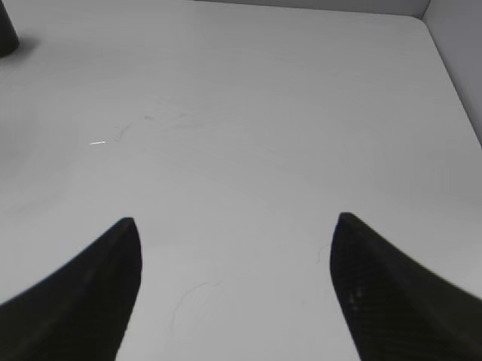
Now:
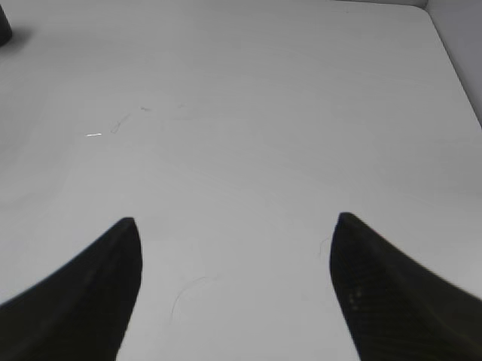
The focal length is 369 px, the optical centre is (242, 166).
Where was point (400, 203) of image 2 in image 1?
[395, 210]
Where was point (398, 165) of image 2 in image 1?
[394, 173]
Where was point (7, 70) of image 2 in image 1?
[12, 79]
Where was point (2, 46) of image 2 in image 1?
[8, 55]
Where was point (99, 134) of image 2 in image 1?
[102, 142]
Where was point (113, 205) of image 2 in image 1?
[115, 212]
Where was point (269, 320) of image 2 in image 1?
[267, 325]
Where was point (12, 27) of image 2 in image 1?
[18, 36]
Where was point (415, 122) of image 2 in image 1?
[411, 131]
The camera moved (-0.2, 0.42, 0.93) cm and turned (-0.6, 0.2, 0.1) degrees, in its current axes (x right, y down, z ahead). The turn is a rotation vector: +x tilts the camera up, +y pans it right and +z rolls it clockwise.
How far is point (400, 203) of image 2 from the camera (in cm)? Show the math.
Match in image 1: (395, 210)
Lens distortion: small
With the camera's turn undone = (395, 210) rotated by (0.6, -0.2, -0.1) degrees = (393, 206)
Shift in x = 393 − 400 = -7 px, too small to triangulate
Estimated depth ≈ 37.2 cm
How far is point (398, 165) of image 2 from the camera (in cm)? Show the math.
Match in image 1: (394, 173)
Lens distortion: small
With the camera's turn undone = (394, 173) rotated by (0.6, -0.2, -0.1) degrees = (392, 169)
Shift in x = 392 − 398 = -6 px, too small to triangulate
Estimated depth ≈ 40.2 cm
